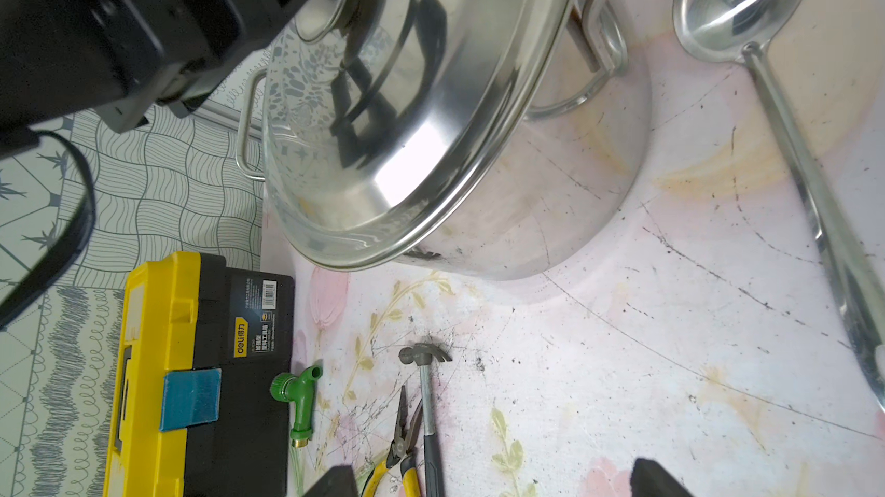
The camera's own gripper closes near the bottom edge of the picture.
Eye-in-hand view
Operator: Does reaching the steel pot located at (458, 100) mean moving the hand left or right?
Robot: Left.
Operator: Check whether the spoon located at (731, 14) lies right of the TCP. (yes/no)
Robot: Yes.
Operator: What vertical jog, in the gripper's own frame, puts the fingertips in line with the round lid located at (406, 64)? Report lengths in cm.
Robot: 10.0cm up.
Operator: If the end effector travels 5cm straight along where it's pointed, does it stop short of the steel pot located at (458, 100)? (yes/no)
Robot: Yes.
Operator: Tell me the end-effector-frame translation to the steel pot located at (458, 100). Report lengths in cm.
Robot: 1.4cm left, 8.6cm up, 9.6cm forward.
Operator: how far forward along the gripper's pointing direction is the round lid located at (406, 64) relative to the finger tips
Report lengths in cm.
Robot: Approximately 11.4cm.
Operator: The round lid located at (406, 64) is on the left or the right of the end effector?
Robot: Left.
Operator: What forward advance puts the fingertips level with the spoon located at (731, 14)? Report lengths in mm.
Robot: Approximately 200mm.
